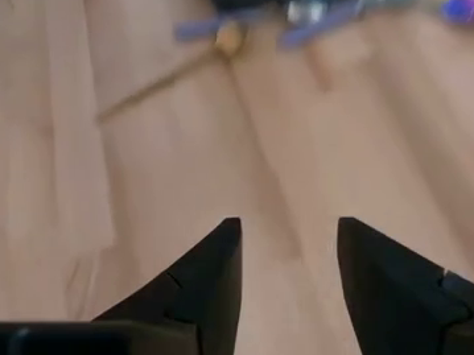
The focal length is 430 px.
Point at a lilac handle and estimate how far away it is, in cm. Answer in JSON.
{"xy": [342, 13], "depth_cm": 44.3}
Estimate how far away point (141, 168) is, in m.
0.39
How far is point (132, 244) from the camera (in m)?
0.35
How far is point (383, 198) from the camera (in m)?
0.34
